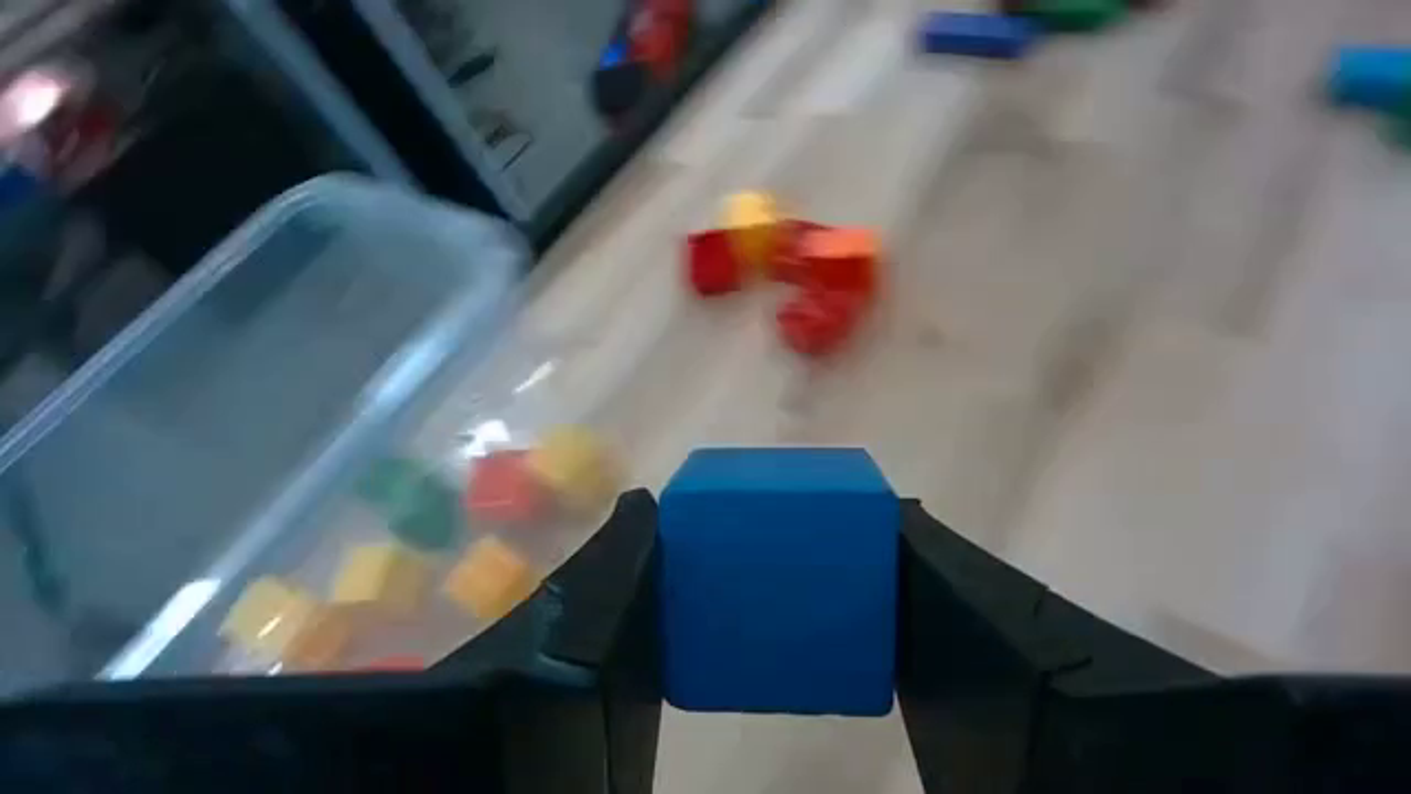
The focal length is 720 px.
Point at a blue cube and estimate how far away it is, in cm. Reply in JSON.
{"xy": [781, 517], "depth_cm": 8.8}
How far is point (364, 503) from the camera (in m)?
0.28
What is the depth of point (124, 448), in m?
0.34
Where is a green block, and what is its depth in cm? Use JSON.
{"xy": [408, 495], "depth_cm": 31.1}
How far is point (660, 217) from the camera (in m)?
0.49
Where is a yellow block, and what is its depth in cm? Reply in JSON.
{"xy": [492, 581], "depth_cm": 33.7}
